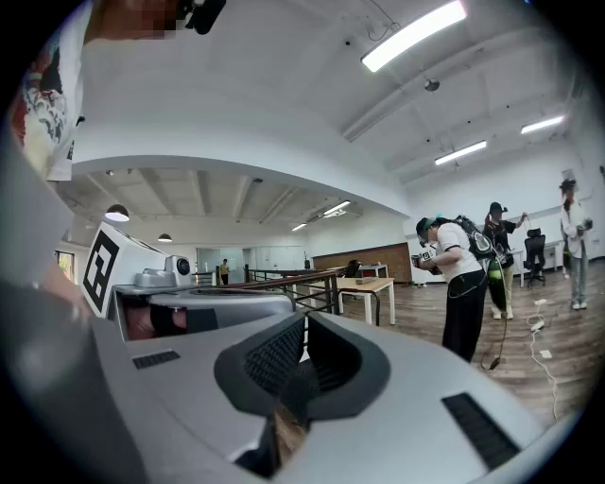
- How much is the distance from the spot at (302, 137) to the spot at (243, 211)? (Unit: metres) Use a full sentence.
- The straight-line distance between the spot at (302, 137) and the spot at (243, 211) is 4.78 m.
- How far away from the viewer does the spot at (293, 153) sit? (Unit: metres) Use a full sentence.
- Along the camera's viewing axis, the spot at (293, 153) is 1.61 m out.
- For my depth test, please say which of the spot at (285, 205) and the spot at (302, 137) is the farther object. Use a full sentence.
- Comparing the spot at (285, 205) with the spot at (302, 137), the object at greater depth is the spot at (285, 205).
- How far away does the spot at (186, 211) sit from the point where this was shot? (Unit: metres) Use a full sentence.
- From the viewpoint of this photo, the spot at (186, 211) is 5.01 m away.
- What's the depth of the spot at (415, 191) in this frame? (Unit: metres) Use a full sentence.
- The spot at (415, 191) is at a depth of 3.65 m.
